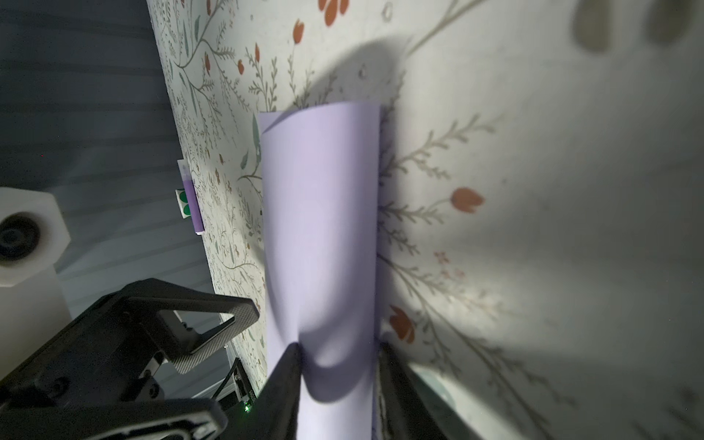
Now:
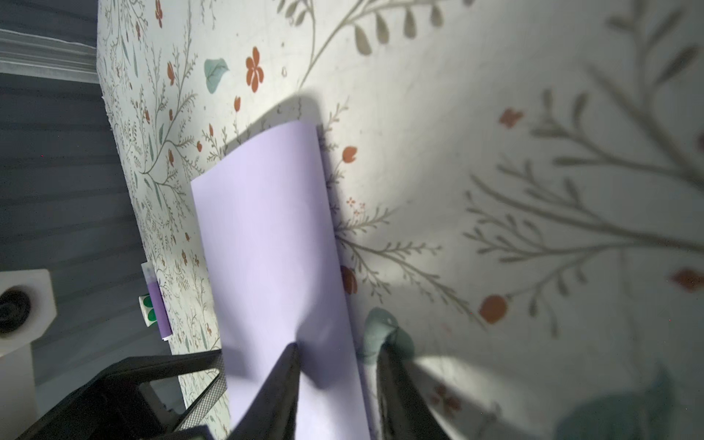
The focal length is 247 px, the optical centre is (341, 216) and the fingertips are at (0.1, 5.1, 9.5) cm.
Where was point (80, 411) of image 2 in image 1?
[104, 328]
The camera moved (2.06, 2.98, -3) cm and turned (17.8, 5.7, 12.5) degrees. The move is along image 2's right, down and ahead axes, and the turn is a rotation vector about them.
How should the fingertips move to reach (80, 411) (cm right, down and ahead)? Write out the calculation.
In image 1: (104, 328)
Lens distortion: small
Corrected for the turn = (104, 328) rotated by (-17.8, -5.7, -12.5) degrees = (21, 547)
Disparity in y = 547 - 411 = 136 px
Pixels from centre = 547 - 216 = 331 px
Depth = (focal length × move down - pixels from centre × move ahead) / disparity = (247 × 2.98 - 331 × (-3)) / 136 = (736.06 - (-993)) / 136 = 1729.06 / 136 = 12.7 cm
Right of the camera ≈ -13.5 cm
Down from the camera ≈ 9.5 cm
Offset = (right, down, depth) - fingertips = (-13.5, 9.5, 12.7) - (0.1, 5.1, 9.5) = (-13.6, 4.4, 3.2) cm
Between the fingers? no
